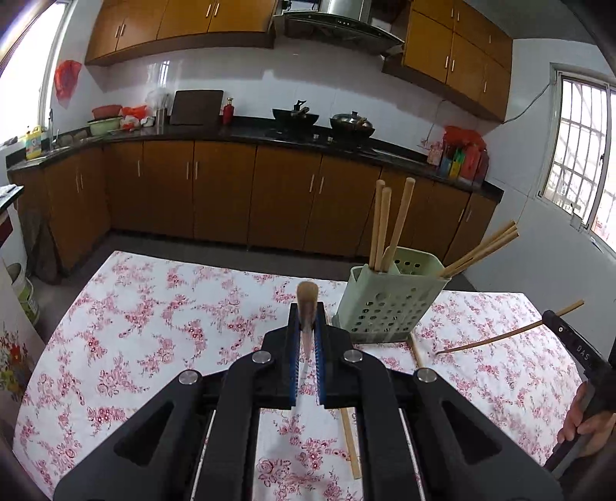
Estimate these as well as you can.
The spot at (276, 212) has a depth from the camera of 1.45 m.
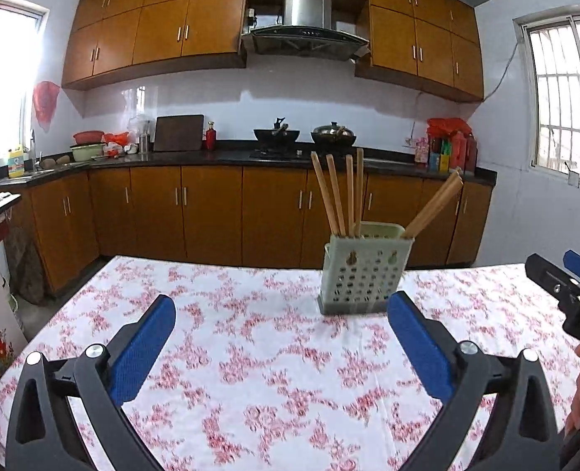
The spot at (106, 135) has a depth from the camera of 1.63 m.
